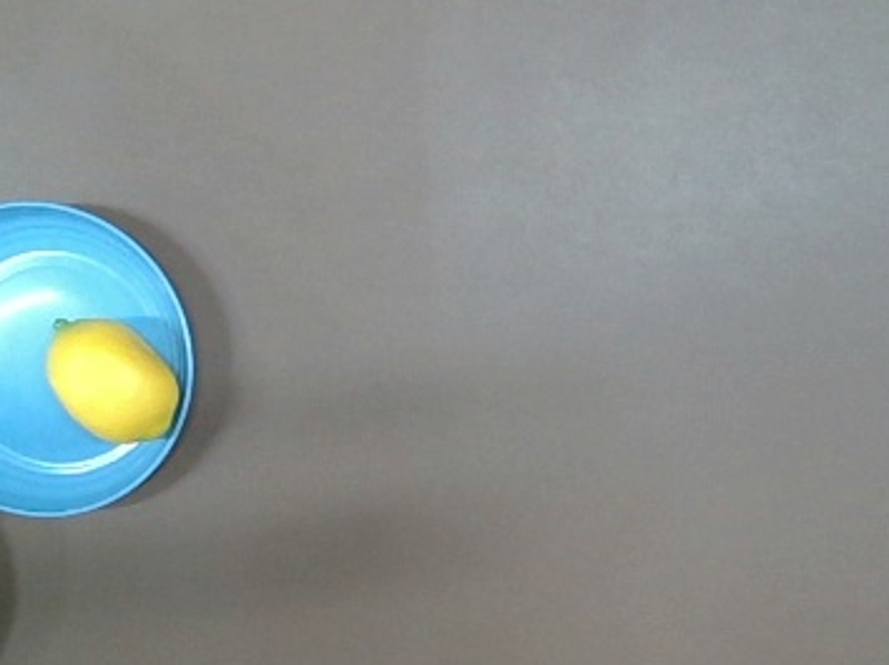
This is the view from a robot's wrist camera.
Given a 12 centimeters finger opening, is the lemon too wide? no
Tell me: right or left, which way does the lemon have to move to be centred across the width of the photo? right
